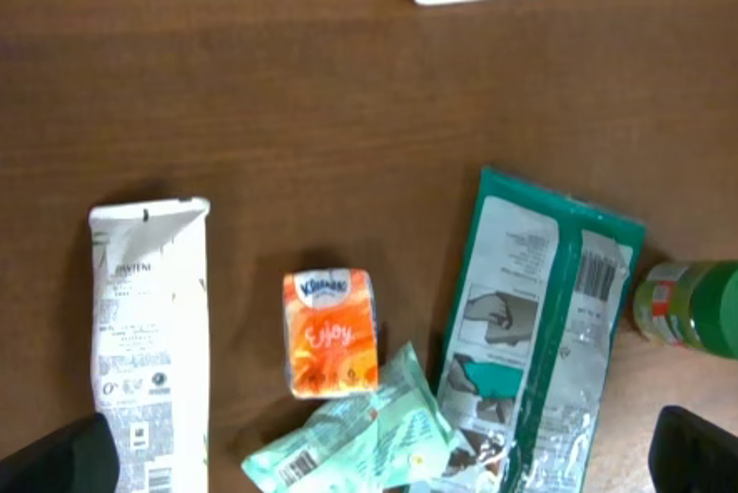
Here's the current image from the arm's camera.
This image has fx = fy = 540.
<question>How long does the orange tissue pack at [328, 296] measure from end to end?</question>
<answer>roughly 7.6cm</answer>
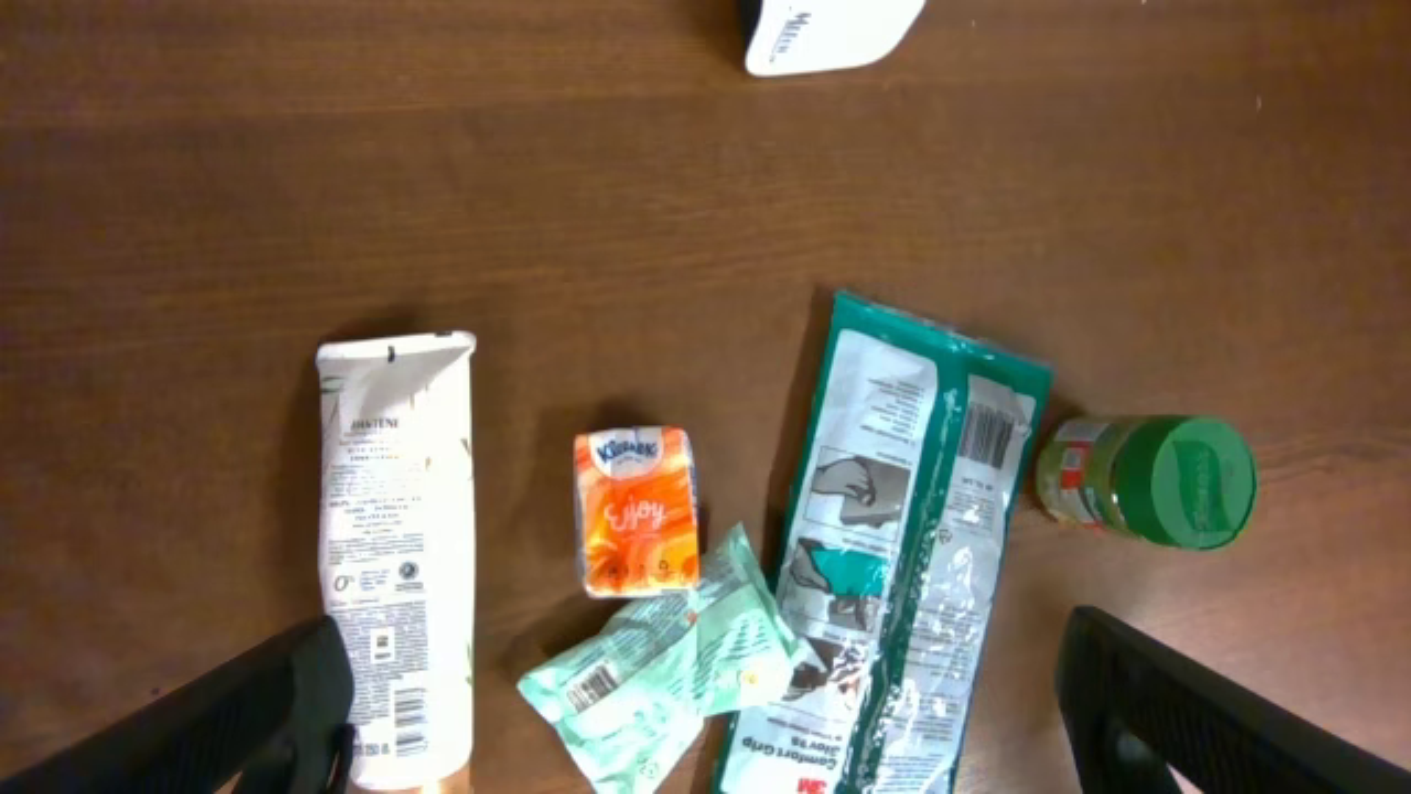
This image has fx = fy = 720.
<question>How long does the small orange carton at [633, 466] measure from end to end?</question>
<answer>roughly 7.5cm</answer>
